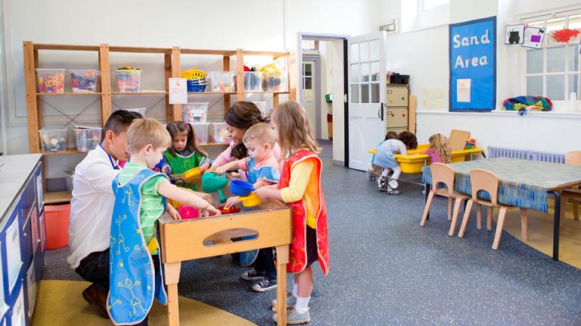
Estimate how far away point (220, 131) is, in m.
6.105
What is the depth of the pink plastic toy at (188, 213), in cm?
282.0
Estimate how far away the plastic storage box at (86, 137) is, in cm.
538.3
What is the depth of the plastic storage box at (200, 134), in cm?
600.0
